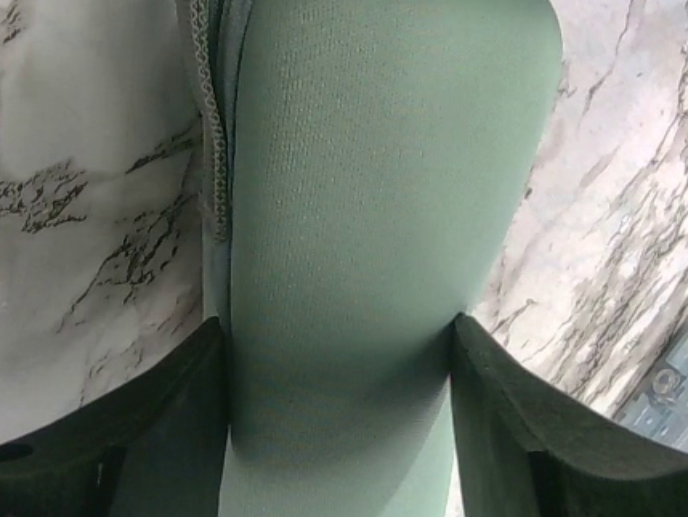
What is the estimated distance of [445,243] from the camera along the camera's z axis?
0.399 feet

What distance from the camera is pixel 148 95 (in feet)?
0.47

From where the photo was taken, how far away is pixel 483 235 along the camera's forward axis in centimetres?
12.7

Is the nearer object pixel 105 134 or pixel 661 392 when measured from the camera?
pixel 105 134

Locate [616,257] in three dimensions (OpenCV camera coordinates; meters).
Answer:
(0.110, 0.000, 0.248)

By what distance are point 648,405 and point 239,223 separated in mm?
254

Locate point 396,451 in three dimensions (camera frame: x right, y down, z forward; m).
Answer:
(0.012, 0.043, 0.141)

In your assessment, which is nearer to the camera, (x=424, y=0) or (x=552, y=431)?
(x=552, y=431)

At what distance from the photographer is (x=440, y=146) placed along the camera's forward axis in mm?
112

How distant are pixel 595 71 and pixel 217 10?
5.44 inches

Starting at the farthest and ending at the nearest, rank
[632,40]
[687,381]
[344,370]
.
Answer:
[687,381] > [632,40] > [344,370]

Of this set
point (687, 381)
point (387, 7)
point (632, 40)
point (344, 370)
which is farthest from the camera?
point (687, 381)

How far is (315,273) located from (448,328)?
3.4 cm

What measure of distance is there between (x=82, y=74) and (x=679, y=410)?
0.28m

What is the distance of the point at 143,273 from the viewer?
161mm

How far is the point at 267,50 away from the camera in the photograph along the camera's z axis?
4.02 inches

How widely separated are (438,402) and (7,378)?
0.10 meters

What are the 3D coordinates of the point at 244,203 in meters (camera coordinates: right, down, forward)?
(-0.018, -0.010, 0.114)

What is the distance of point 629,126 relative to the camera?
0.22 metres

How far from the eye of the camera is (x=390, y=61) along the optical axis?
0.10 metres

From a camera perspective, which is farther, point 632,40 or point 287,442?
point 632,40

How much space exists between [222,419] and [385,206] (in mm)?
56

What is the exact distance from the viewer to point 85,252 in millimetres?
152
